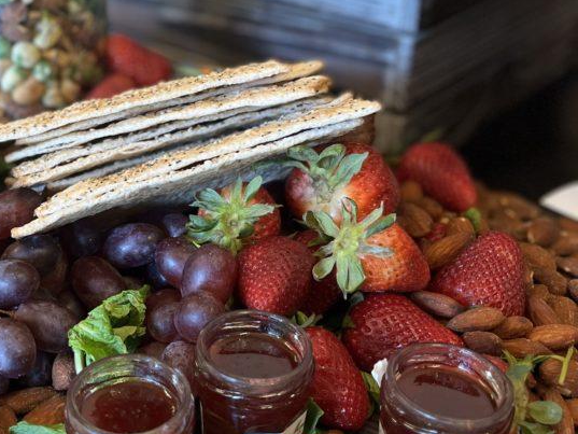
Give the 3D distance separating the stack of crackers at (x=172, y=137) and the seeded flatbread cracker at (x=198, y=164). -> It comes to 17 millimeters.
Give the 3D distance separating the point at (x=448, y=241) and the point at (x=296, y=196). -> It comes to 59 millimeters.
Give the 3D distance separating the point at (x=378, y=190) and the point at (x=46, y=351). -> It comes to 129 millimeters.
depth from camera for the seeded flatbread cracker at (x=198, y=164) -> Roughly 489 millimeters.
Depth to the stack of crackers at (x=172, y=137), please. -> The depth is 499 millimeters.
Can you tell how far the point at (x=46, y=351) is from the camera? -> About 474 millimeters.
